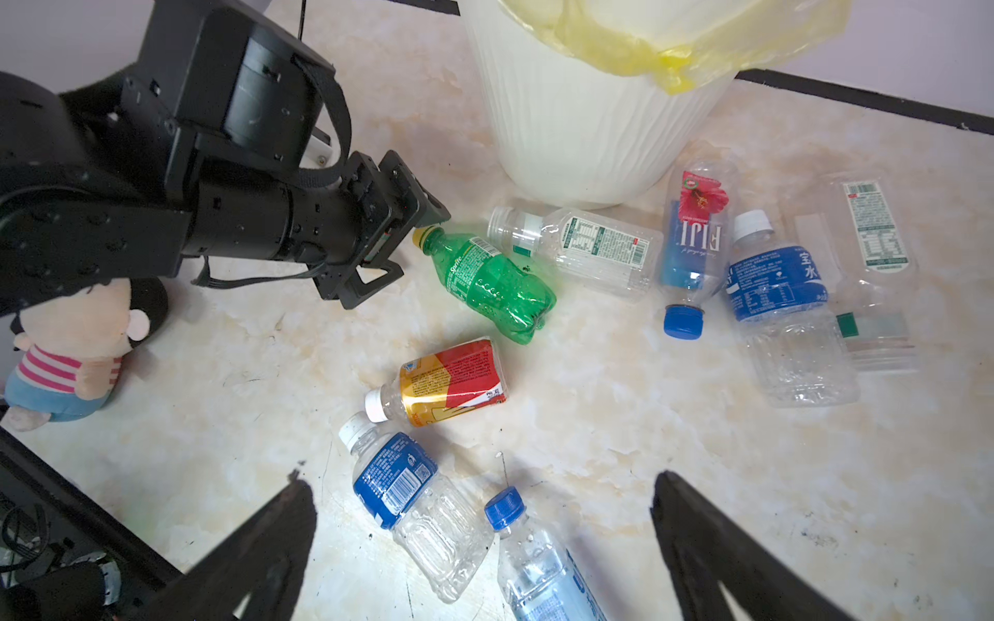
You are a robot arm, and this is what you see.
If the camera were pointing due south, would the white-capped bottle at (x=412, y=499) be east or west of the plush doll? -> west
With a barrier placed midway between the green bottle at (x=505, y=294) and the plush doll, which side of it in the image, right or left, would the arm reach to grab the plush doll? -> left
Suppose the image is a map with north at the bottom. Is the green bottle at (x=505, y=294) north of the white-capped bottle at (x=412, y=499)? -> no
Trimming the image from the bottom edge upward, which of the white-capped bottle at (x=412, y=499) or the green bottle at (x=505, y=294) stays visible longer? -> the green bottle
